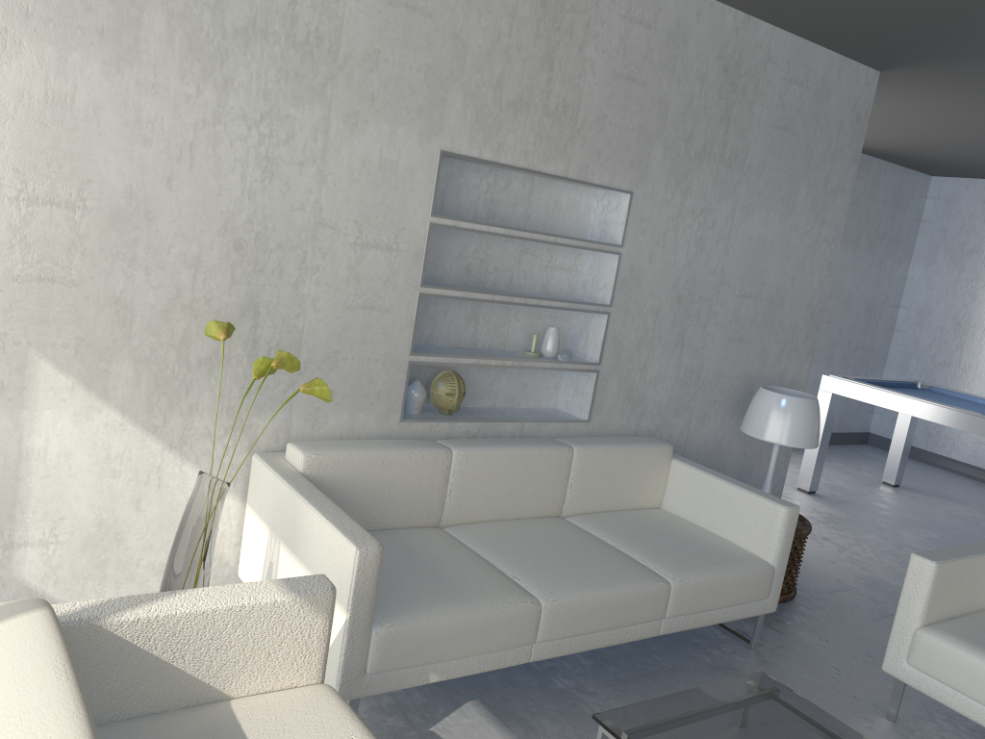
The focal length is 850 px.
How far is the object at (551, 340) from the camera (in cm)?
360.3
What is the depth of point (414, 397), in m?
3.250
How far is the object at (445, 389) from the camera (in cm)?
335.4
